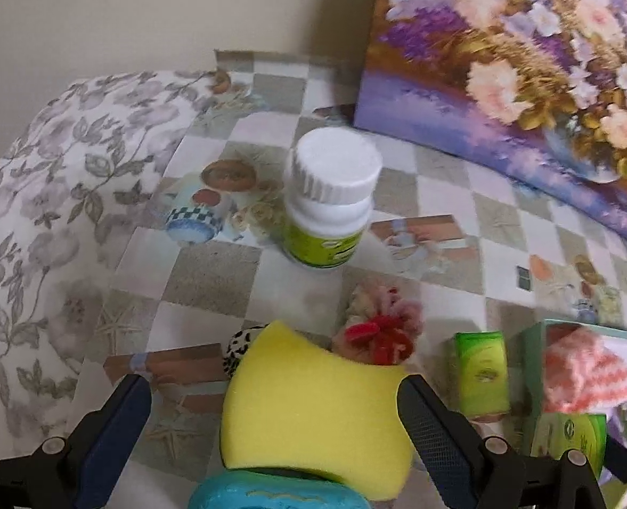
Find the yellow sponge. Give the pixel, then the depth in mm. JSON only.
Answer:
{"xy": [316, 423], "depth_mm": 128}

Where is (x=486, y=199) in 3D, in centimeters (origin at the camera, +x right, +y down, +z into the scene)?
(19.3, -6.4, 32.5)

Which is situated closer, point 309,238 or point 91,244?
point 309,238

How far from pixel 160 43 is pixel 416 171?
0.399 metres

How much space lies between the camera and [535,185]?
13.83 inches

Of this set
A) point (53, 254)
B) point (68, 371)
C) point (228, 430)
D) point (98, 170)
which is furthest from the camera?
point (98, 170)

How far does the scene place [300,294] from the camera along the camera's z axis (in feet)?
0.802

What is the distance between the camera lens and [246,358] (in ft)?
0.461

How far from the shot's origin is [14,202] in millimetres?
259

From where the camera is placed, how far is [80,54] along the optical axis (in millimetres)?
365

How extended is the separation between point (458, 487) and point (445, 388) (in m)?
0.172

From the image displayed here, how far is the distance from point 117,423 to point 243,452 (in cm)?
5.9

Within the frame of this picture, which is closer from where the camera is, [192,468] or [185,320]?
[192,468]

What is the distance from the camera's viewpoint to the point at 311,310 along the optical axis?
239mm

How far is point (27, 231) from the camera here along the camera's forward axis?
0.796 ft

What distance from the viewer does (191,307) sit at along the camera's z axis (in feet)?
0.747

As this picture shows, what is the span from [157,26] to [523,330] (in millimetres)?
580

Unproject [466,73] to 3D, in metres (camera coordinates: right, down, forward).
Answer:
(0.169, -0.197, 0.285)
